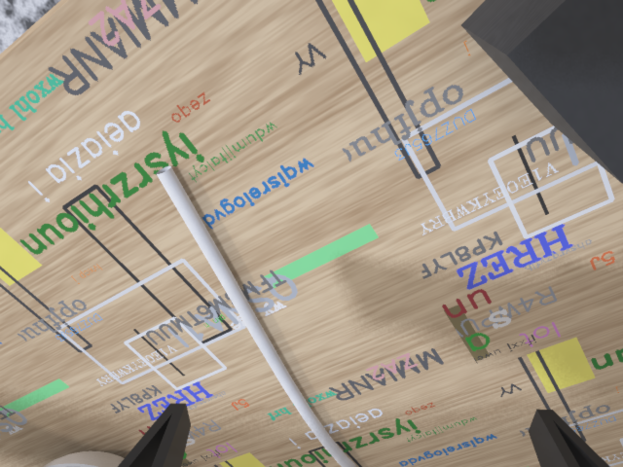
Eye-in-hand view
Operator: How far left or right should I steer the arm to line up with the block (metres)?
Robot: right: 0.050 m
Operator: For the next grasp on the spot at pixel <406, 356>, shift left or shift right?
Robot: right
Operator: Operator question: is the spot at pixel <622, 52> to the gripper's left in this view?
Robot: no
